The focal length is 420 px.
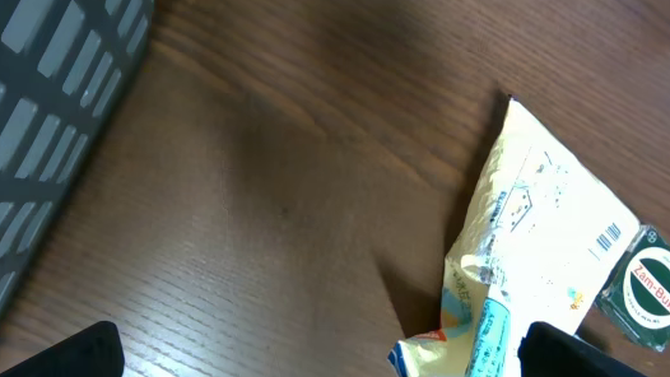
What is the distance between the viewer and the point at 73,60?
0.15 m

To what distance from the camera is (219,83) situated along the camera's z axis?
26.4 centimetres

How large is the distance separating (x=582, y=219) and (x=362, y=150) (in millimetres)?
144

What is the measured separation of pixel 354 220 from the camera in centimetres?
27.5

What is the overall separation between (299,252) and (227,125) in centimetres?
9.4

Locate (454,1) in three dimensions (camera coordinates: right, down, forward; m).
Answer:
(0.086, -0.135, 0.305)

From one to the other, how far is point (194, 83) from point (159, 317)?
14.7cm

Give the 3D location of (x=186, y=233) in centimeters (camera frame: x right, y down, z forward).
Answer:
(-9.2, 2.8, 25.2)

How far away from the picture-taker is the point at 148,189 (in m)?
0.25

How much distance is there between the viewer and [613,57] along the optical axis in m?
0.33

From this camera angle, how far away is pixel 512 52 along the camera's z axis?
312mm

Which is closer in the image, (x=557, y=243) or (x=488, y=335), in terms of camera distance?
(x=488, y=335)

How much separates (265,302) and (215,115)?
0.12 metres

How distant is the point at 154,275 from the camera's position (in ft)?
0.81

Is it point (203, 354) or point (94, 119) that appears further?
point (203, 354)

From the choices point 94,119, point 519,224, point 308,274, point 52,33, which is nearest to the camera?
point 52,33

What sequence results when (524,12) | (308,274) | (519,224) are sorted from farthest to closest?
(524,12) → (308,274) → (519,224)

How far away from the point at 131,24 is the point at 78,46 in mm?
49

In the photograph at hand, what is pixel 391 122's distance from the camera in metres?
0.29

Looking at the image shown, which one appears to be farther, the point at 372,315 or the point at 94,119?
the point at 372,315

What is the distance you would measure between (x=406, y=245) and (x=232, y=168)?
0.13 metres

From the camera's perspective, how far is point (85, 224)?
24.0 cm

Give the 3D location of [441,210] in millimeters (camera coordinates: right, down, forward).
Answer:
(73, 16, 289)
